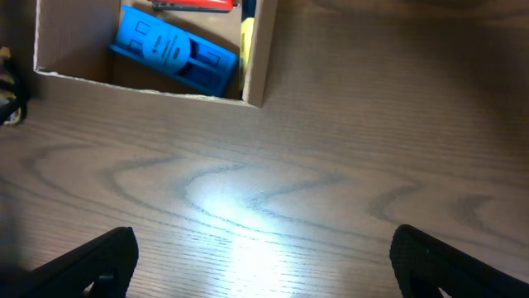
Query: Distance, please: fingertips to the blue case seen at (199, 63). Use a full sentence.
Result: Right now, the blue case is 23.9 centimeters from the gripper tips.
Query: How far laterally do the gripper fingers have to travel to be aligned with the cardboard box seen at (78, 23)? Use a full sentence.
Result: The left/right displacement of the cardboard box relative to the tool tip is 18.3 centimeters left.
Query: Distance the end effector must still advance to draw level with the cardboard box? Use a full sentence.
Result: In the pointing direction, the distance still to close between the jaws and the cardboard box is 21.5 centimeters.
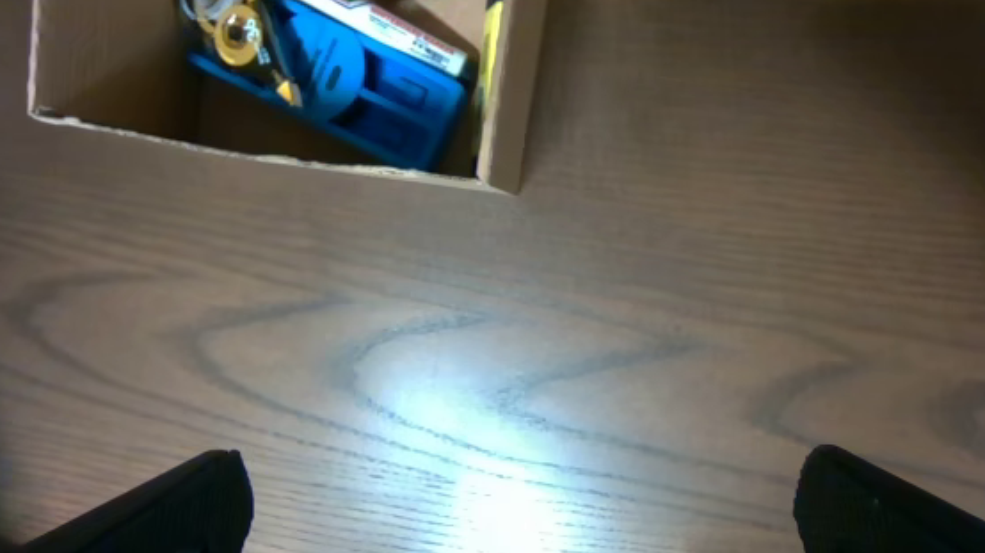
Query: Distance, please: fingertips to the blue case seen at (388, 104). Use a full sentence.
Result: Right now, the blue case is 24.0 centimeters from the gripper tips.
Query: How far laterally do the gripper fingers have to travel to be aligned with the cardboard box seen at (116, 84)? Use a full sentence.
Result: The left/right displacement of the cardboard box relative to the tool tip is 18.8 centimeters left.
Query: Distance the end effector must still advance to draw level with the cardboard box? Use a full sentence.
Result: In the pointing direction, the distance still to close between the jaws and the cardboard box is 20.5 centimeters.
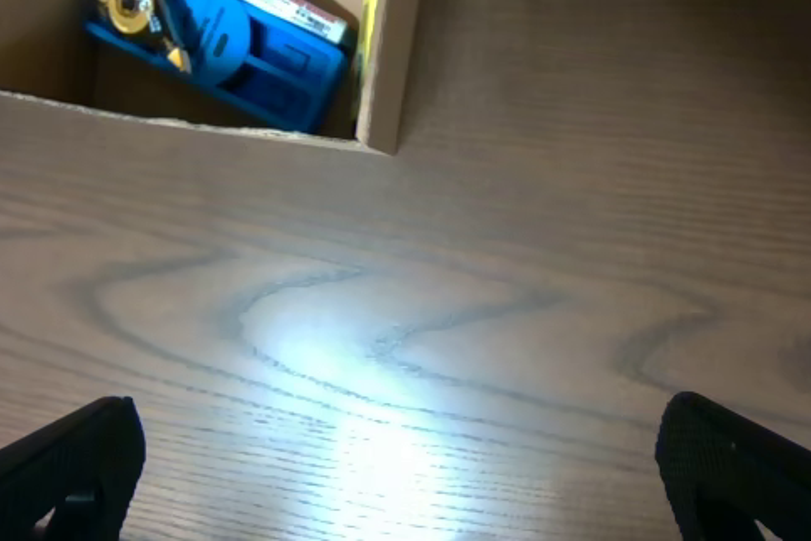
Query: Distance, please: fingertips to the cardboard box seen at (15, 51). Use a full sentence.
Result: Right now, the cardboard box is 28.1 centimeters from the gripper tips.
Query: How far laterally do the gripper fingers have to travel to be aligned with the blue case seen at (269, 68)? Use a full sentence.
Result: The left/right displacement of the blue case relative to the tool tip is 6.9 centimeters left.
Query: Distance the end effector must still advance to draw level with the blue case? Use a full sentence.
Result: In the pointing direction, the distance still to close between the jaws and the blue case is 22.6 centimeters.
